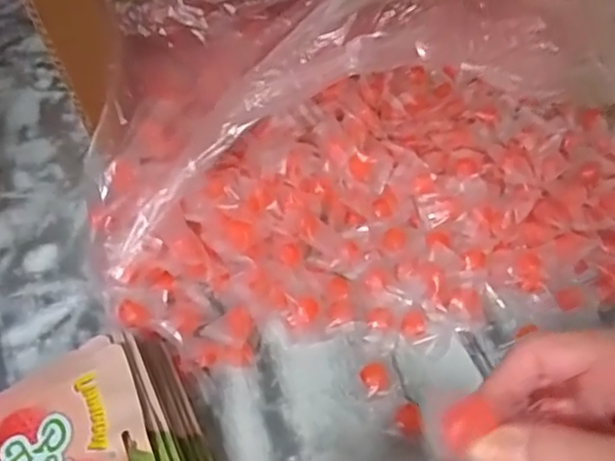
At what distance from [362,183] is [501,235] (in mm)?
127

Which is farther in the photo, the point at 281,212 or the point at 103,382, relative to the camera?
the point at 281,212

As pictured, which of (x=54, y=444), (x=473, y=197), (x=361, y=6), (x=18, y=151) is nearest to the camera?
(x=54, y=444)

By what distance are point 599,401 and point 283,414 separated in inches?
11.13

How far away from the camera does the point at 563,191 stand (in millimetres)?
535

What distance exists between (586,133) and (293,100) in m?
0.31

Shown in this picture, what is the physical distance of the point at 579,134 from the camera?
2.011 ft

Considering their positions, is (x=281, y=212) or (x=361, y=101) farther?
(x=361, y=101)

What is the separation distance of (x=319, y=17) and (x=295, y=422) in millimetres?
314

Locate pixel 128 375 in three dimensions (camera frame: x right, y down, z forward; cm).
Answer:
(-12.1, 9.9, 43.1)

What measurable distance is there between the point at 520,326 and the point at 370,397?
0.14 m

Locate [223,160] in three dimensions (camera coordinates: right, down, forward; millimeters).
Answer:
(-74, -61, 582)

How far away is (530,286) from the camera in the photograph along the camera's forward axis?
51.7cm

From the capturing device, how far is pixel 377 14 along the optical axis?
0.49 metres

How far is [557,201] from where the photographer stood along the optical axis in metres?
0.54

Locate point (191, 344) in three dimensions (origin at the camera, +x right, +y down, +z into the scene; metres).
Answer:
(-0.089, 0.089, 0.491)

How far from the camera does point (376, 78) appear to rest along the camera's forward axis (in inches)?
24.62

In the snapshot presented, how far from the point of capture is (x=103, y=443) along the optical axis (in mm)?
405

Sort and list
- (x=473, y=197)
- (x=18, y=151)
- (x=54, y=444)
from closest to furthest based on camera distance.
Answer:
(x=54, y=444) → (x=473, y=197) → (x=18, y=151)

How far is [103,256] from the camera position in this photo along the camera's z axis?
1.674ft

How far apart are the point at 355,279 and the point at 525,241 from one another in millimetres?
148

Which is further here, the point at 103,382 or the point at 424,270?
the point at 424,270

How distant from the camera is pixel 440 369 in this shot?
0.49m
